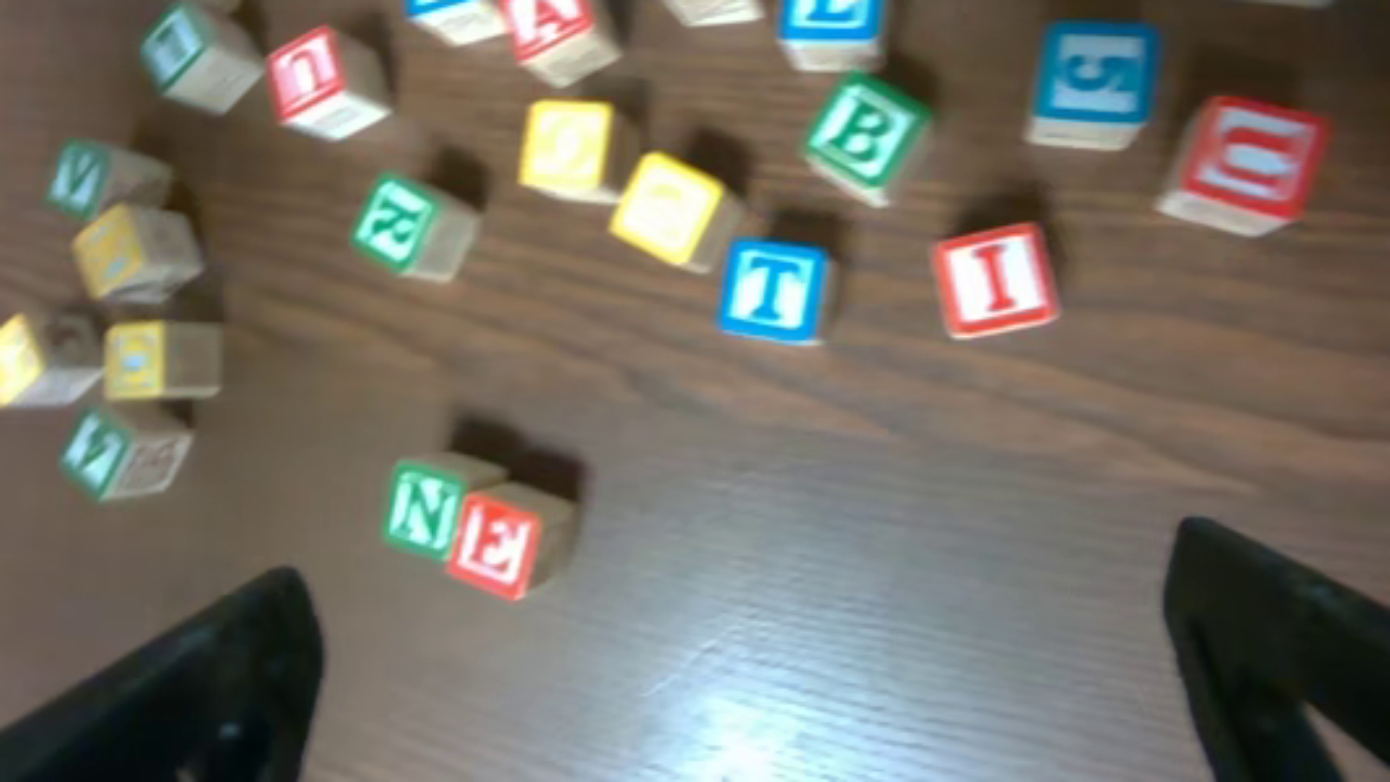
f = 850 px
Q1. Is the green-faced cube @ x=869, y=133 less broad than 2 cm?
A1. no

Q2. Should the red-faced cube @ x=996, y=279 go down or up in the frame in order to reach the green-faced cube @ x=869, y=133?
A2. up

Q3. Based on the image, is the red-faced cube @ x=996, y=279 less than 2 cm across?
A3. no

